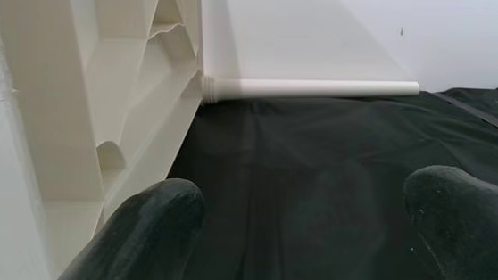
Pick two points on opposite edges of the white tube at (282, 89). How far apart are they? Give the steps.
Physical size ≈ 40.6 cm
Edges: (203, 89), (419, 89)
Size in pixels = 419 − 203 = 216 px
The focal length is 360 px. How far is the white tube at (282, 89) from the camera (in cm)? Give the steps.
Depth = focal length × physical size ÷ size in pixels = 360 × 40.6 ÷ 216 = 67.7 cm
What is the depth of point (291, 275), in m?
0.217
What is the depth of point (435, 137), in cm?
43.6
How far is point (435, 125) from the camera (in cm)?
48.3
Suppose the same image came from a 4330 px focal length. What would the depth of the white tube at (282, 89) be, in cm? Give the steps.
Depth = focal length × physical size ÷ size in pixels = 4330 × 40.6 ÷ 216 = 813.9 cm
